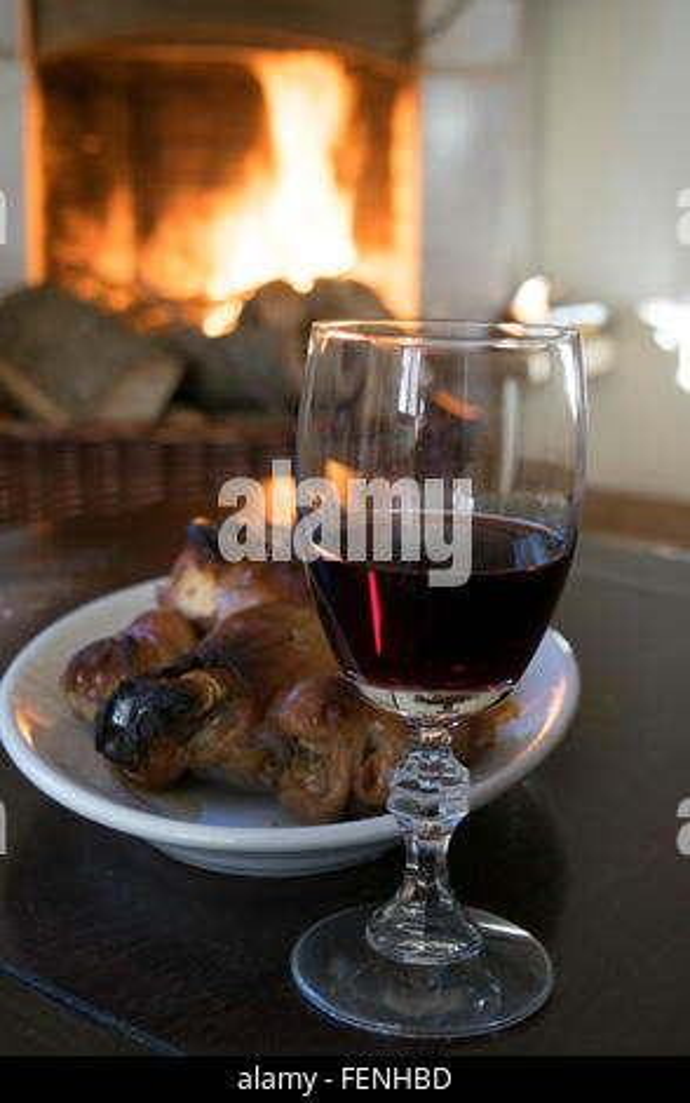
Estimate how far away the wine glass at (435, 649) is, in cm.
42.9
